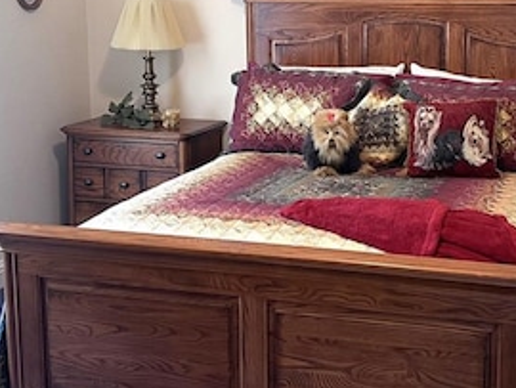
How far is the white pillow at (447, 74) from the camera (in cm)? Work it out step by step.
Endpoints: (408, 67), (491, 83)
Real size ~ 37.8 cm
Size in pixels = sqrt((491 - 408)**2 + (83 - 67)**2) = 85 px
Focal length ~ 900 px
Distance = focal length * real size / size in pixels = 900 * 37.8 / 85 = 400.2 cm
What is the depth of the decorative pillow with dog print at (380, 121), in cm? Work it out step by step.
Endpoints: (371, 75), (391, 167)
Real size ~ 36.6 cm
Size in pixels = sqrt((391 - 371)**2 + (167 - 75)**2) = 94 px
Distance = focal length * real size / size in pixels = 900 * 36.6 / 94 = 350.4 cm
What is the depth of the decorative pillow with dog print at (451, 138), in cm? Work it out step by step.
Endpoints: (408, 138), (496, 138)
Real size ~ 32.6 cm
Size in pixels = 496 - 408 = 88 px
Distance = focal length * real size / size in pixels = 900 * 32.6 / 88 = 333.4 cm
